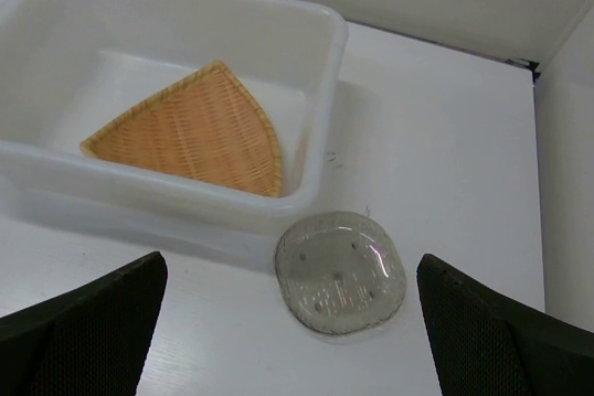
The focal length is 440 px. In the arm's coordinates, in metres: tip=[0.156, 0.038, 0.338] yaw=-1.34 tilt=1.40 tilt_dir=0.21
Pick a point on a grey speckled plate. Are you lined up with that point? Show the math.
Grey speckled plate: at (340, 275)
Spot straight below the gripper: (265, 389)
Gap right in the image: about 0.080 m
Gap up in the image: about 0.126 m
Image right, in the arm's axes = (cos(yaw), sin(yaw)) = (cos(-1.34), sin(-1.34)) = (0.229, -0.973)
Image up, in the arm's axes = (-sin(yaw), cos(yaw)) = (0.973, 0.229)
Move = gap right * image right + gap up * image up = 0.080 * (0.229, -0.973) + 0.126 * (0.973, 0.229) = (0.141, -0.049) m
New position = tip + move = (0.156, 0.038) + (0.141, -0.049) = (0.297, -0.011) m
Distance to move = sqrt(0.141^2 + (-0.049)^2) = 0.149 m
Lined up (within 0.02 m)? 0.149 >= 0.02, so no
